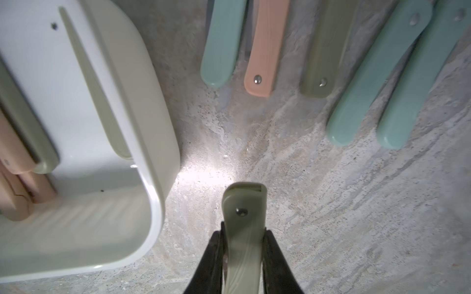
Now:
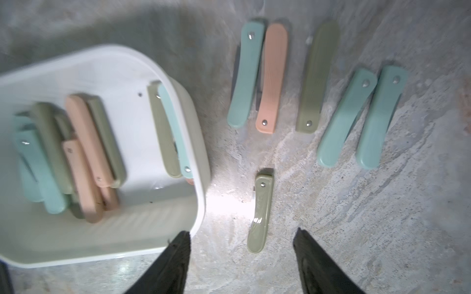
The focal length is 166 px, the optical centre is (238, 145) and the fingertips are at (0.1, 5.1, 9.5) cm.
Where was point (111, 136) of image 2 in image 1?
[21, 99]
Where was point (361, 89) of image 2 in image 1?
[406, 29]
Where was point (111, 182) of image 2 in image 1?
[30, 167]
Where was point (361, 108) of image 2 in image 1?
[399, 61]
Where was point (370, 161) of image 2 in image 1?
[397, 140]
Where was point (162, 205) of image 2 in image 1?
[118, 195]
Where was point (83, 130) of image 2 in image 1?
out of view
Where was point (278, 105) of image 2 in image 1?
[278, 53]
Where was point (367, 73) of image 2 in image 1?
[419, 3]
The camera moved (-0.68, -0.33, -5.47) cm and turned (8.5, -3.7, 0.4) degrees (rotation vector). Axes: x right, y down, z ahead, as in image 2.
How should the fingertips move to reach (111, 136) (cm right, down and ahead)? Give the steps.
Same point in image 1: (21, 99)
Lens distortion: small
Corrected for the turn = (21, 99) rotated by (-8.5, 3.7, -0.4) degrees = (53, 128)
Shift in x = 53 - 111 = -58 px
Pixels from centre = 53 - 238 = -185 px
Depth = (focal length × move right - pixels from centre × move ahead) / shift = (166 × (-0.68) - (-185) × (-5.47)) / (-58) = (-112.88 - 1011.95) / (-58) = -1124.83 / (-58) = 19.4 cm
Right of the camera ≈ -14.9 cm
Down from the camera ≈ -0.9 cm
From the fingertips = (right, down, depth) - fingertips = (-14.9, -0.9, 19.4) - (0.1, 5.1, 9.5) = (-15.0, -6.0, 9.9) cm
Between the fingers? no
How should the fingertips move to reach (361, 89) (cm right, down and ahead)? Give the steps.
Same point in image 1: (406, 29)
Lens distortion: small
Corrected for the turn = (406, 29) rotated by (-8.5, 3.7, -0.4) degrees = (412, 55)
Shift in x = 412 - 361 = 51 px
Pixels from centre = 412 - 238 = 174 px
Depth = (focal length × move right - pixels from centre × move ahead) / shift = (166 × (-0.68) - 174 × (-5.47)) / 51 = (-112.88 - (-951.78)) / 51 = 838.9 / 51 = 16.4 cm
Right of the camera ≈ 12.2 cm
Down from the camera ≈ -5.2 cm
From the fingertips = (right, down, depth) - fingertips = (12.2, -5.2, 16.4) - (0.1, 5.1, 9.5) = (12.1, -10.3, 6.9) cm
Between the fingers? no
